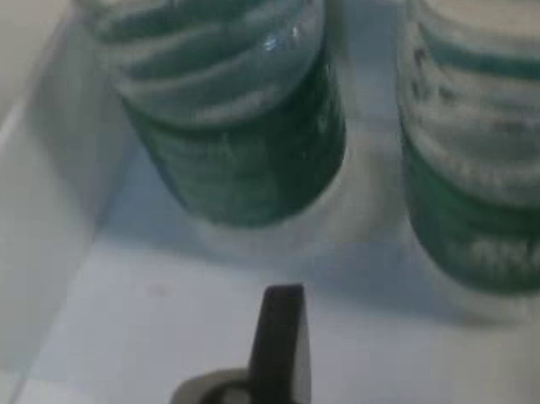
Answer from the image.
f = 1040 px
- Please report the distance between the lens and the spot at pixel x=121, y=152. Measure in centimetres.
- The estimated depth of the spot at pixel x=121, y=152 from the camera is 36.1cm.
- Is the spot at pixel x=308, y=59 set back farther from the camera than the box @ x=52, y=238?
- no
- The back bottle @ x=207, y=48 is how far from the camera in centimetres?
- The back bottle @ x=207, y=48 lies at roughly 24.4cm from the camera.
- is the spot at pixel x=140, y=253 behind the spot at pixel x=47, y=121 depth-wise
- yes
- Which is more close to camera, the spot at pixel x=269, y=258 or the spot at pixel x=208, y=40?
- Of the spot at pixel x=269, y=258 and the spot at pixel x=208, y=40, nearest the camera position is the spot at pixel x=208, y=40.
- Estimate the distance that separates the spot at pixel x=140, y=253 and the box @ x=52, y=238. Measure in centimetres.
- Between the spot at pixel x=140, y=253 and the box @ x=52, y=238, the distance is 3.5cm.
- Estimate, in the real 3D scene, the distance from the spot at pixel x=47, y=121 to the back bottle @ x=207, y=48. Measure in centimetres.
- The distance from the spot at pixel x=47, y=121 to the back bottle @ x=207, y=48 is 8.3cm.
